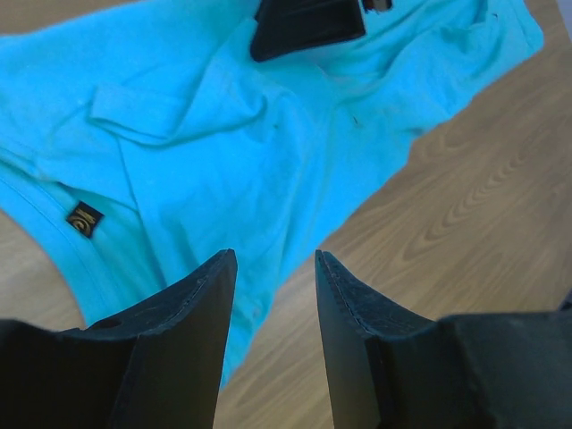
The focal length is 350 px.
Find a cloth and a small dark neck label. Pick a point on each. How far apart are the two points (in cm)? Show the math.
Cloth: pixel (141, 113), depth ≈ 21.7 cm
Small dark neck label: pixel (84, 218), depth ≈ 20.0 cm
Offset in the image plane ≈ 7.0 cm
Depth offset = 21.7 − 20.0 = 1.7 cm
Straight-line distance = √(offset in the image plane² + depth offset²) = √(7.0² + 1.7²) = 7.2 cm
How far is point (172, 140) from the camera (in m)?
0.222
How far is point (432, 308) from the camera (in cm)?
33.5
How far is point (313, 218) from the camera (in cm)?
26.6
